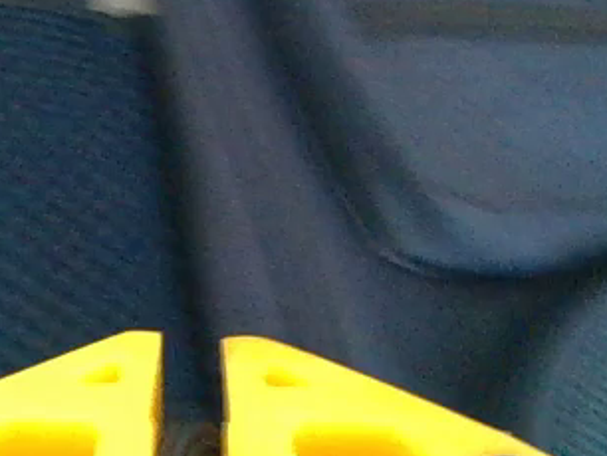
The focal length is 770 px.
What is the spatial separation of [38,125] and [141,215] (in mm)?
20

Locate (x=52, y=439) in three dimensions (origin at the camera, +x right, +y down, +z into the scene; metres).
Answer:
(-0.023, 0.019, 0.071)

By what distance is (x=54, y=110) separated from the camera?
0.106 metres

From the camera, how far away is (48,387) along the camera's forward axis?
75 millimetres

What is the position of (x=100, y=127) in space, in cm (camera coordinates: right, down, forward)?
(-2.9, -1.4, 10.9)

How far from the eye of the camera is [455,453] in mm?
70

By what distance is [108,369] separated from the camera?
81 millimetres

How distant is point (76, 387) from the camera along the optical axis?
7.6 cm

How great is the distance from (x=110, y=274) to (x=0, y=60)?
3.4 cm

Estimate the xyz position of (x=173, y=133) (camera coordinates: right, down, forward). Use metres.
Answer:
(-0.020, -0.014, 0.114)

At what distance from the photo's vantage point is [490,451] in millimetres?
71

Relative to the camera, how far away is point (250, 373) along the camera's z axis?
81 millimetres

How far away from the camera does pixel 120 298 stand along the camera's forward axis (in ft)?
0.350

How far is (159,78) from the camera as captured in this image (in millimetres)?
115
